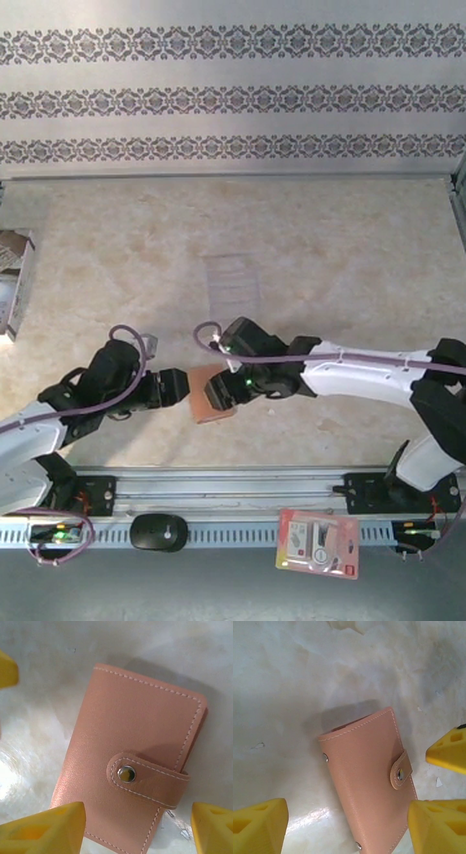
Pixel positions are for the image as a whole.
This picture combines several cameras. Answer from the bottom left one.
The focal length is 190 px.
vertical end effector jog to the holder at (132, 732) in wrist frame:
Up by 29 millimeters.
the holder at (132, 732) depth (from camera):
108 millimeters.
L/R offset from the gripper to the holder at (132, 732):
Left by 3 millimeters.
